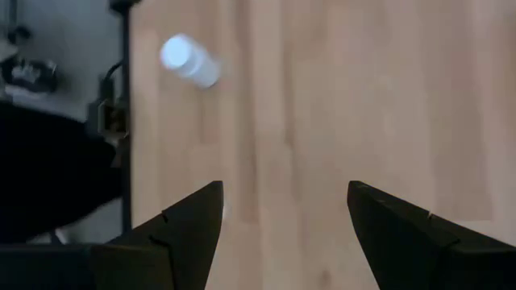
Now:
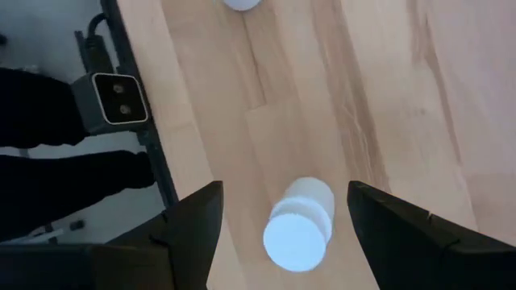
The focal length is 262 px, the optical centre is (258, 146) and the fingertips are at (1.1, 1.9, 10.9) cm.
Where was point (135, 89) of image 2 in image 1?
[124, 116]
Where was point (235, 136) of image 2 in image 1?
[180, 160]
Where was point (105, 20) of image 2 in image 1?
[120, 66]
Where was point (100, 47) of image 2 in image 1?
[111, 86]
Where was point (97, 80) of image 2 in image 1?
[101, 107]
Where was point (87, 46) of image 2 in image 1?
[103, 84]
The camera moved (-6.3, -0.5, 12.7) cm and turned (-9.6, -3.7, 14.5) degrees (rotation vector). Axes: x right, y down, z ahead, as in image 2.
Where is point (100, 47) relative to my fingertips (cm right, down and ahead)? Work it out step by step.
Match in image 1: (111, 86)
Lens distortion: small
Corrected for the turn = (111, 86) rotated by (9.6, 3.7, -14.5) degrees = (111, 79)
Disparity in y = 79 − 47 = 32 px
Pixels from centre = 79 − 146 = -67 px
Depth = (focal length × move down − pixels from centre × move ahead) / disparity = (262 × (-0.5) − (-67) × 12.7) / 32 = (-131 − (-850.9)) / 32 = 719.9 / 32 = 22.5 cm
Right of the camera ≈ -13.8 cm
Down from the camera ≈ -8.6 cm
Offset = (right, down, depth) − fingertips = (-13.8, -8.6, 22.5) − (1.1, 1.9, 10.9) = (-14.9, -10.5, 11.6) cm
Would closing now pinch that exact spot? no
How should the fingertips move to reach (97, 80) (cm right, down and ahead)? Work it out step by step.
Match in image 1: (101, 107)
Lens distortion: small, but there's too little parallax to triangulate reliably
Estimated depth ≈ 20.1 cm
Right of the camera ≈ -12.6 cm
Down from the camera ≈ -5.1 cm
Offset = (right, down, depth) − fingertips = (-12.6, -5.1, 20.1) − (1.1, 1.9, 10.9) = (-13.7, -7.0, 9.2) cm
Would closing now pinch that exact spot? no
